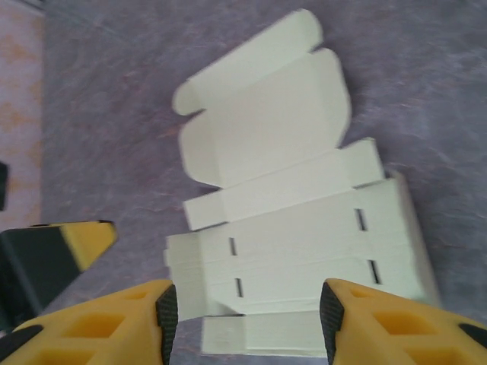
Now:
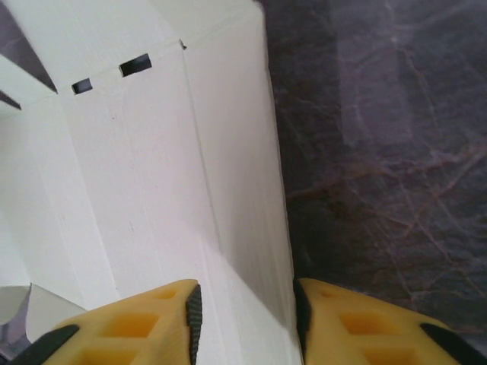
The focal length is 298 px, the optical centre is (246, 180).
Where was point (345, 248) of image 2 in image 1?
out of view
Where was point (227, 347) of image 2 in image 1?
out of view
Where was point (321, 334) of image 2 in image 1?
on the gripper
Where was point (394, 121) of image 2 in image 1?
out of view
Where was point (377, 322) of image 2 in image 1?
on the gripper
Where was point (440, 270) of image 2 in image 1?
out of view
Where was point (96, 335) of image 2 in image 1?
on the gripper
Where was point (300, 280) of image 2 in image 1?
on the gripper
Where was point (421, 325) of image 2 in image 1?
on the gripper
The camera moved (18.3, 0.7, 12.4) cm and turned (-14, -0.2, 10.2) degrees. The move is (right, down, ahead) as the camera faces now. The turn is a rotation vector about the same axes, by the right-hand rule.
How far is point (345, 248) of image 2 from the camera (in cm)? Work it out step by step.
Match in image 1: out of view, so can't triangulate
Depth by eye: about 9.4 cm
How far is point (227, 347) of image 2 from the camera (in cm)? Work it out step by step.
Match in image 1: out of view, so can't triangulate
Depth by eye: about 12.4 cm
